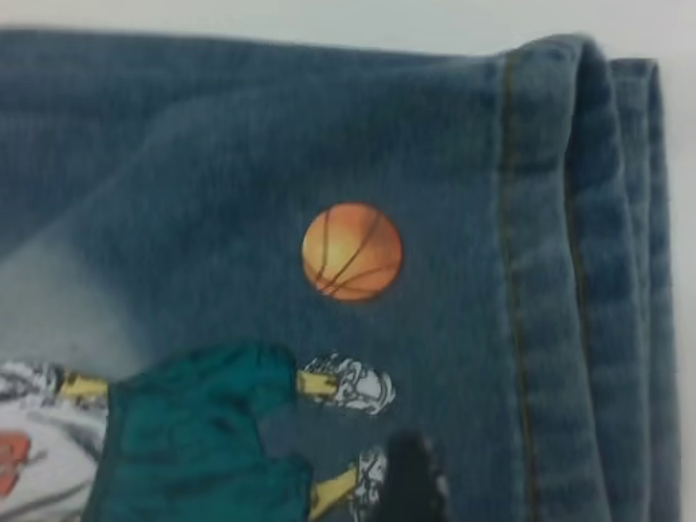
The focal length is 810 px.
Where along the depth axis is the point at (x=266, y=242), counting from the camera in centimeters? around 24.1 cm
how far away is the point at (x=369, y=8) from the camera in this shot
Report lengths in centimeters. around 28.4 cm
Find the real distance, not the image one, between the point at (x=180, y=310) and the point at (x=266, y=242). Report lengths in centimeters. around 3.2 cm
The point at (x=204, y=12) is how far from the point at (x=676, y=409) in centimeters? around 20.4 cm
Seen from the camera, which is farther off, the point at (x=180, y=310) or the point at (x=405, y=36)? the point at (x=405, y=36)
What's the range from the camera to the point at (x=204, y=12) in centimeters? around 29.5 cm
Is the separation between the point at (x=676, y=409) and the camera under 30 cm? yes
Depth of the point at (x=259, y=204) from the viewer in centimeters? around 24.2 cm
